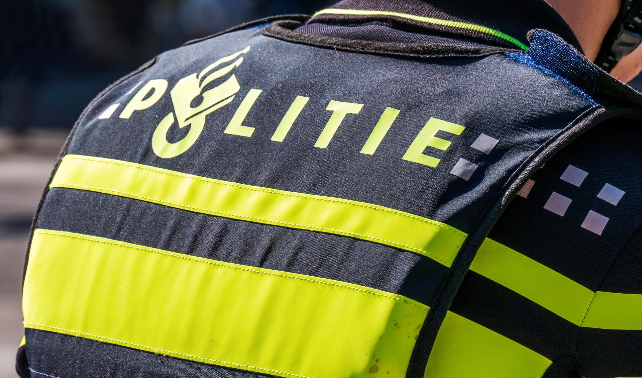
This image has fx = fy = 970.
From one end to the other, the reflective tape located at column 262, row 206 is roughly 36.0cm.
